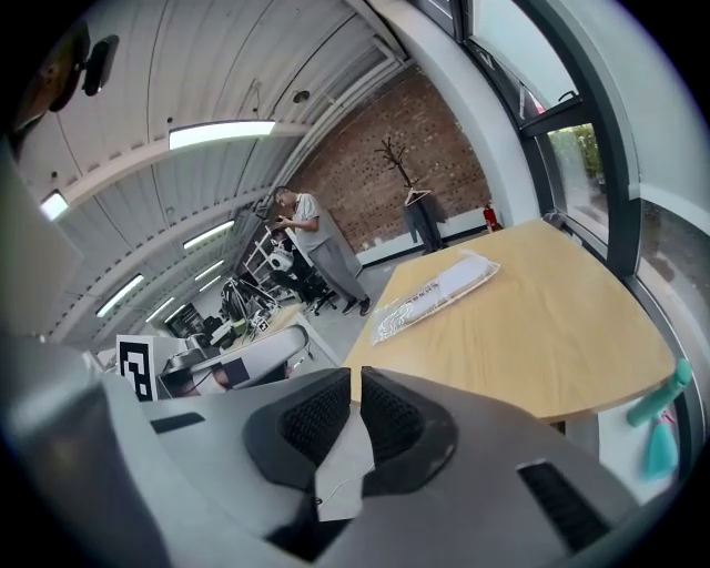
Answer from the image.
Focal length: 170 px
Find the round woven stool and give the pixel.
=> I can't tell, because I don't see any round woven stool.
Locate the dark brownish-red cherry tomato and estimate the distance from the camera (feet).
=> I don't see a dark brownish-red cherry tomato.
Tell me how far it is between the point at <252, 161> and the point at <269, 146>. (in feet)
=> The 3D distance between the point at <252, 161> and the point at <269, 146> comes to 1.3 ft.
